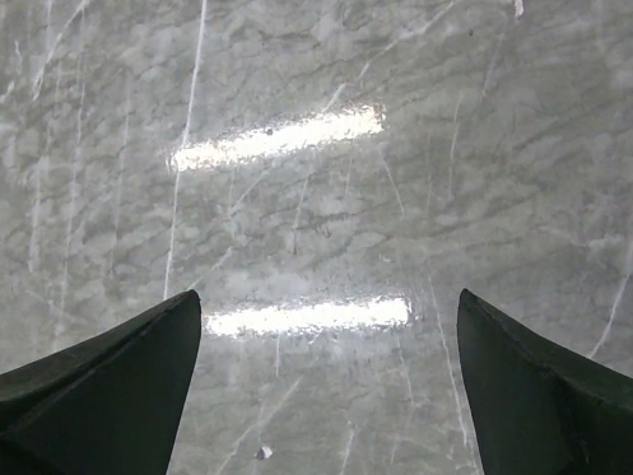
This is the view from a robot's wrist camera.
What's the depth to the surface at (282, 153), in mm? Approximately 260 millimetres.
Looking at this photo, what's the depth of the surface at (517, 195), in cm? About 22.0 centimetres from the camera.
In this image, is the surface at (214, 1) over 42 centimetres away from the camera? No.
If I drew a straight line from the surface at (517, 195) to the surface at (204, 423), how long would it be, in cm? Roughly 22.2 centimetres.
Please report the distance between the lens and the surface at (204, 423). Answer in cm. Maybe 30.4 centimetres.
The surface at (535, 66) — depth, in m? It's about 0.210 metres away.
